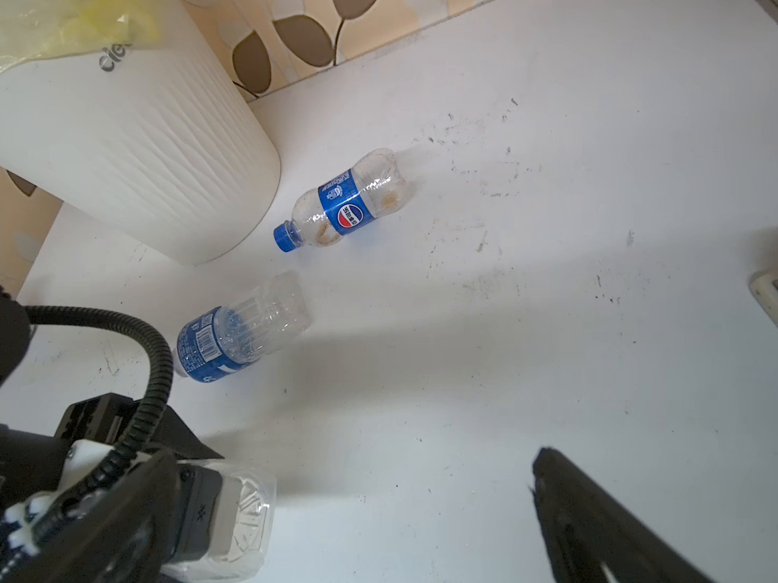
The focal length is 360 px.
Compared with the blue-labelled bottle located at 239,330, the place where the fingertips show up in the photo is lower.
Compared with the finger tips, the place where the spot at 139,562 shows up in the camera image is lower.
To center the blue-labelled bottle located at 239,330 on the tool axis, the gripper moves 10.7 centimetres to the left and 11.4 centimetres down.
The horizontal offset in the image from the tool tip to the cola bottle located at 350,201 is 0.2 centimetres to the left.
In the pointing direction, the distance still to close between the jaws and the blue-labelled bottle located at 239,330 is 21.6 centimetres.
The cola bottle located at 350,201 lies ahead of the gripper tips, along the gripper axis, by 29.3 centimetres.
